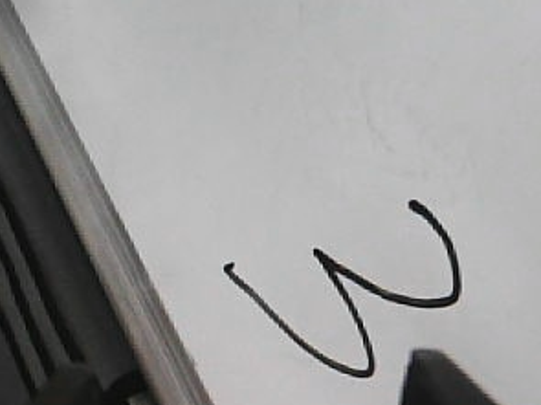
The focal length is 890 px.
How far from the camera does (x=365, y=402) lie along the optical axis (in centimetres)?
31.6

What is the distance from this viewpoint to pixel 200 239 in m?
0.36

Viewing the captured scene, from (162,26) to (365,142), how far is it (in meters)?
0.11

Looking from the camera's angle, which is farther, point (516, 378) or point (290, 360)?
point (290, 360)

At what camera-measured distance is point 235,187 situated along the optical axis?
0.35m

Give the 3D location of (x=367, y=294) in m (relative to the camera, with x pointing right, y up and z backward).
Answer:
(0.035, -0.033, -0.321)

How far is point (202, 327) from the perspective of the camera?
1.150ft

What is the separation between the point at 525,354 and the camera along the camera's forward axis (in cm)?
29.3

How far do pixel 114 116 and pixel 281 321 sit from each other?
0.389 ft

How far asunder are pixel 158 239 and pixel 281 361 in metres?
0.07

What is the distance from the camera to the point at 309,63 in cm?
34.3

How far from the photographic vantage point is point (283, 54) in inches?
13.73

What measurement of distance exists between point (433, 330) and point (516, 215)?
48 mm

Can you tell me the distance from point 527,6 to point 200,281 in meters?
0.16

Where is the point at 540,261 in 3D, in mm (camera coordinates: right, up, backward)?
(87, -19, -294)

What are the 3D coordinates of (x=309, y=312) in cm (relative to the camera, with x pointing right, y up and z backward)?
(1.4, -4.0, -33.1)

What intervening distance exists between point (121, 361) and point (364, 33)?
0.739 ft

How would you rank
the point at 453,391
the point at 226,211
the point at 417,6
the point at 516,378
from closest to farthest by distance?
the point at 453,391
the point at 516,378
the point at 417,6
the point at 226,211

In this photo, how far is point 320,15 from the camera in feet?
1.13

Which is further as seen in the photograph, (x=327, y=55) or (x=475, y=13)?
(x=327, y=55)

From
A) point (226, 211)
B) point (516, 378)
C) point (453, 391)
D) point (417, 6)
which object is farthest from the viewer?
point (226, 211)

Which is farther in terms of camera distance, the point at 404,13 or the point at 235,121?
the point at 235,121

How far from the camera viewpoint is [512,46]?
30.7 cm
